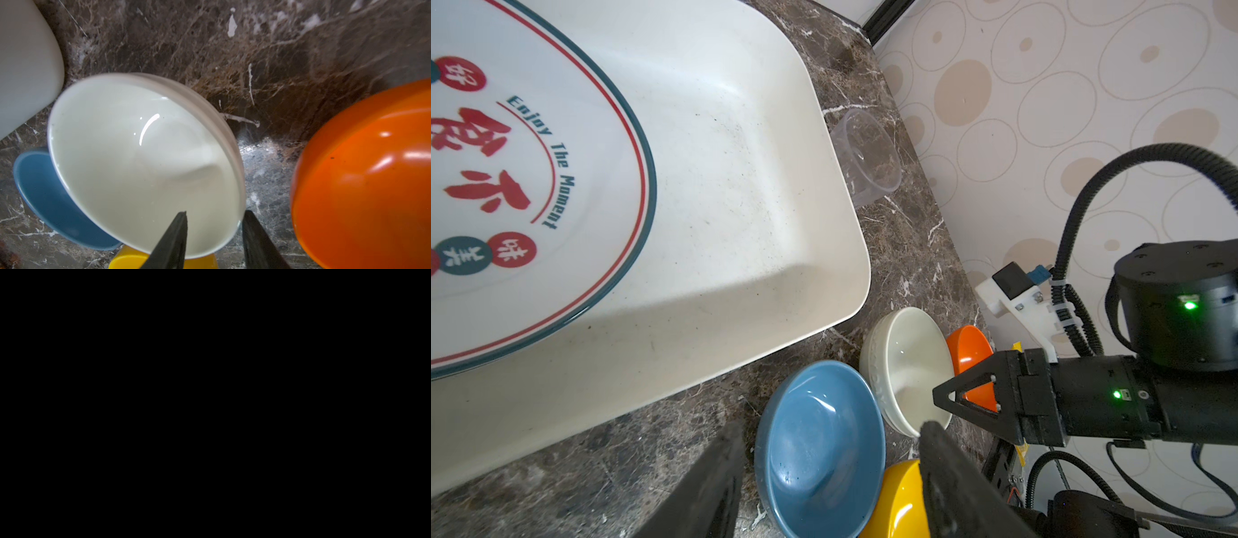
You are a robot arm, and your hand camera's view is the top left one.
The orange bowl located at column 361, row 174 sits 0.109 meters from the gripper's fingertips.
